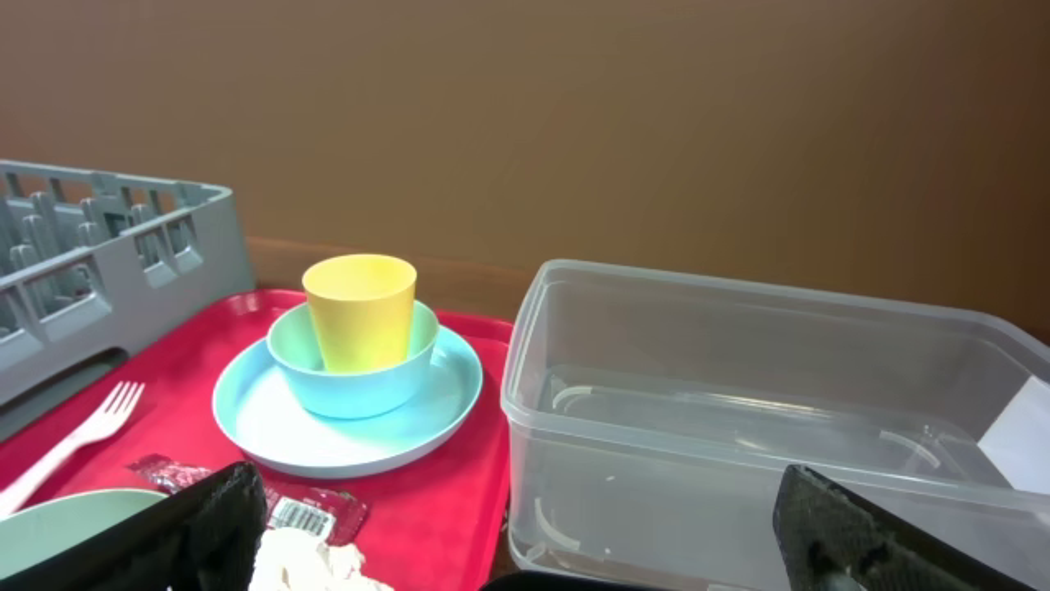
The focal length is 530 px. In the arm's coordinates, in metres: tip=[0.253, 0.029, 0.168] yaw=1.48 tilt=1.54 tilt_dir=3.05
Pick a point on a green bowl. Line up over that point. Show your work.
Green bowl: pixel (56, 524)
Spot straight below the gripper: below the picture
Offset right in the picture ≈ -0.199 m
Offset up in the picture ≈ 0.094 m
Picture right, in the arm's axes = (cos(yaw), sin(yaw)) = (cos(1.48), sin(1.48)) = (0.091, 0.996)
Picture up, in the arm's axes = (-sin(yaw), cos(yaw)) = (-0.996, 0.091)
Move = offset right · picture right + offset up · picture up = -0.199 · (0.091, 0.996) + 0.094 · (-0.996, 0.091) = (-0.112, -0.190) m
Goal = tip + move = (0.253, 0.029) + (-0.112, -0.190) = (0.141, -0.161) m
Distance to move = √((-0.112)² + (-0.190)²) = 0.221 m
Lined up before moving (within 0.02 m)? 0.221 ≥ 0.02, so no
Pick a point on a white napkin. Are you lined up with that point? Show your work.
White napkin: pixel (301, 565)
Spot straight below the gripper: below the picture
Offset right in the picture ≈ -0.086 m
Offset up in the picture ≈ 0.083 m
Picture right, in the arm's axes = (cos(yaw), sin(yaw)) = (cos(1.48), sin(1.48)) = (0.091, 0.996)
Picture up, in the arm's axes = (-sin(yaw), cos(yaw)) = (-0.996, 0.091)
Move = offset right · picture right + offset up · picture up = -0.086 · (0.091, 0.996) + 0.083 · (-0.996, 0.091) = (-0.090, -0.078) m
Goal = tip + move = (0.253, 0.029) + (-0.090, -0.078) = (0.163, -0.049) m
Distance to move = √((-0.090)² + (-0.078)²) = 0.119 m
Lined up (within 0.02 m)? 0.119 ≥ 0.02, so no
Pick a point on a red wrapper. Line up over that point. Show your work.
Red wrapper: pixel (325, 511)
Spot straight below the gripper: below the picture
Offset right in the picture ≈ -0.097 m
Offset up in the picture ≈ 0.138 m
Picture right, in the arm's axes = (cos(yaw), sin(yaw)) = (cos(1.48), sin(1.48)) = (0.091, 0.996)
Picture up, in the arm's axes = (-sin(yaw), cos(yaw)) = (-0.996, 0.091)
Move = offset right · picture right + offset up · picture up = -0.097 · (0.091, 0.996) + 0.138 · (-0.996, 0.091) = (-0.146, -0.084) m
Goal = tip + move = (0.253, 0.029) + (-0.146, -0.084) = (0.107, -0.055) m
Distance to move = √((-0.146)² + (-0.084)²) = 0.168 m
Lined up before moving (within 0.02 m)? 0.168 ≥ 0.02, so no
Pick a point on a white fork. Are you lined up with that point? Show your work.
White fork: pixel (104, 424)
Spot straight below the gripper: below the picture
Offset right in the picture ≈ -0.261 m
Offset up in the picture ≈ 0.197 m
Picture right, in the arm's axes = (cos(yaw), sin(yaw)) = (cos(1.48), sin(1.48)) = (0.091, 0.996)
Picture up, in the arm's axes = (-sin(yaw), cos(yaw)) = (-0.996, 0.091)
Move = offset right · picture right + offset up · picture up = -0.261 · (0.091, 0.996) + 0.197 · (-0.996, 0.091) = (-0.220, -0.242) m
Goal = tip + move = (0.253, 0.029) + (-0.220, -0.242) = (0.033, -0.213) m
Distance to move = √((-0.220)² + (-0.242)²) = 0.327 m
Lined up (within 0.02 m)? 0.327 ≥ 0.02, so no
